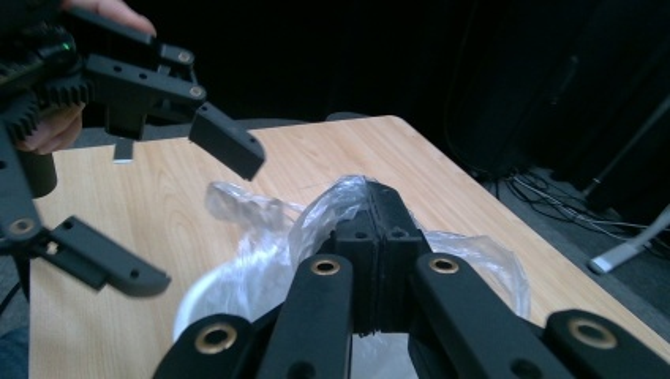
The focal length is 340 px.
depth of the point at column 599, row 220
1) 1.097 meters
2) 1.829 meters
2
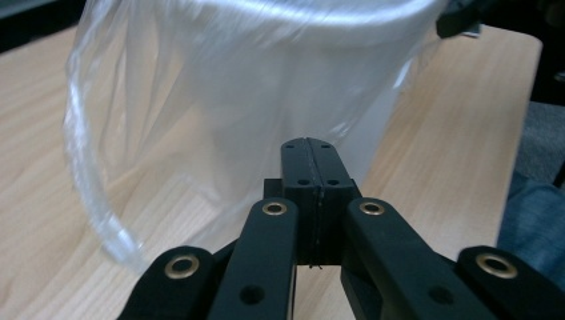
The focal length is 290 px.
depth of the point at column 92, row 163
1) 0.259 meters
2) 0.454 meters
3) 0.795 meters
1
